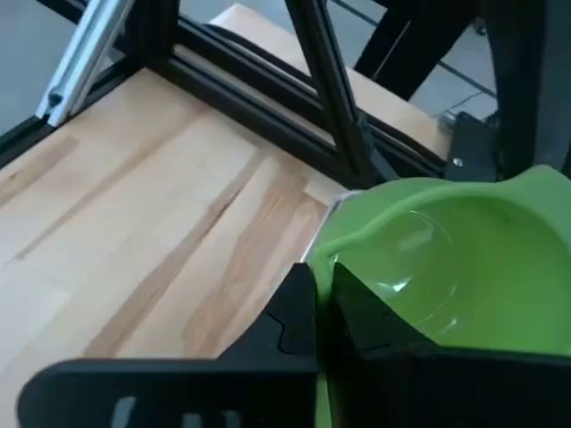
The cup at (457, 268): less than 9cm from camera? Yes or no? no
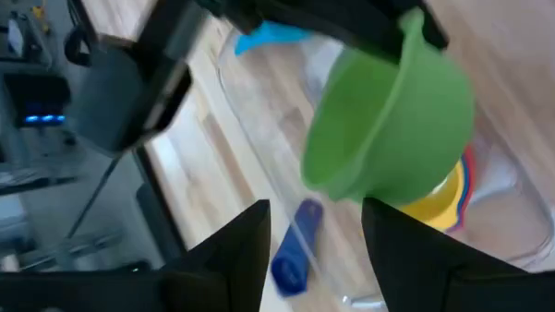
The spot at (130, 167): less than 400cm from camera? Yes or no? yes
